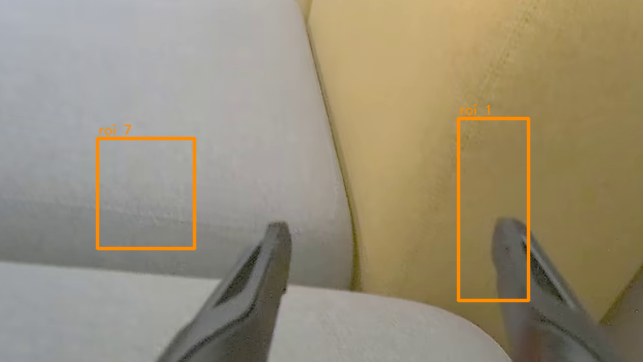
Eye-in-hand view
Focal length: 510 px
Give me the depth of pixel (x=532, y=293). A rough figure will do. The range from the camera to pixel (x=532, y=293) is 81 millimeters.
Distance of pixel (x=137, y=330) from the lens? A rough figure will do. The picture puts pixel (x=137, y=330) at a depth of 327 millimeters.
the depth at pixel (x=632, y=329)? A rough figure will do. Pixel (x=632, y=329) sits 575 millimeters from the camera.
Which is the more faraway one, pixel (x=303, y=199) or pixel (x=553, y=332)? Of pixel (x=303, y=199) and pixel (x=553, y=332), the one sitting further away is pixel (x=303, y=199).
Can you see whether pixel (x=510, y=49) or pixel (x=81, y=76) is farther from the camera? Between pixel (x=510, y=49) and pixel (x=81, y=76), the one lying at greater depth is pixel (x=81, y=76).
